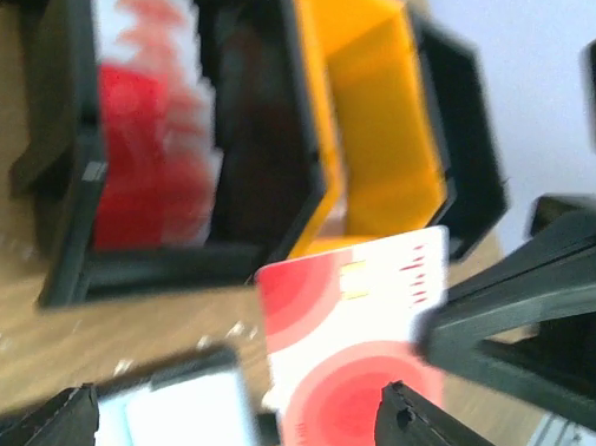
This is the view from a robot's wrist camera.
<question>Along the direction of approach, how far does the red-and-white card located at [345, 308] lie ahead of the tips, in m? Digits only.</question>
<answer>0.039</answer>
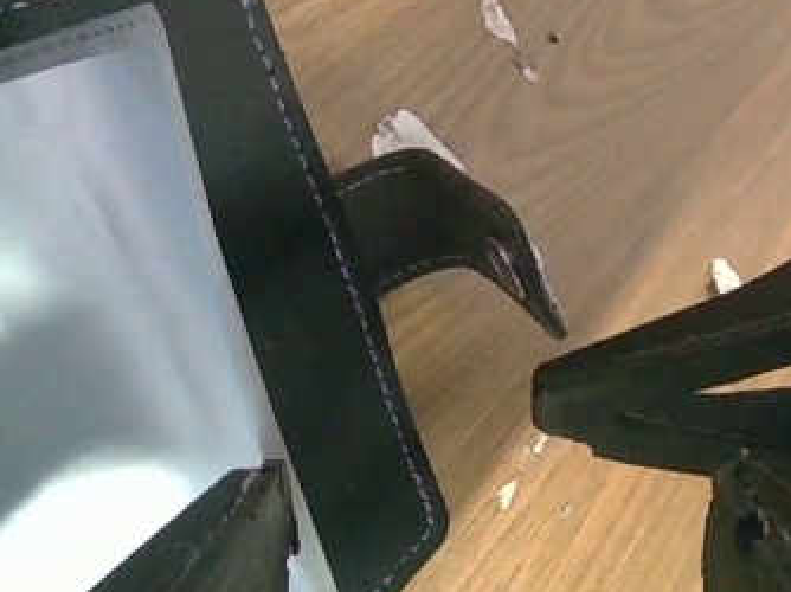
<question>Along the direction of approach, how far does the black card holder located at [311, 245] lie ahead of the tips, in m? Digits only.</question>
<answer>0.047</answer>
